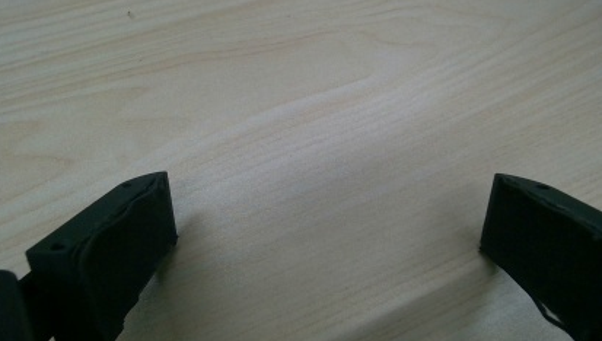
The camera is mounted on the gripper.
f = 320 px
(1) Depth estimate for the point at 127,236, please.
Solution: 6.9 cm.
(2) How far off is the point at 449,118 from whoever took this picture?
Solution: 12.2 cm.
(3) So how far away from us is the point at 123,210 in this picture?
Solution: 6.9 cm.
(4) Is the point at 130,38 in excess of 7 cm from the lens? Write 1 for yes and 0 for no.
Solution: 1
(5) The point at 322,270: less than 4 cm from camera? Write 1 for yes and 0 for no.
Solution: 0
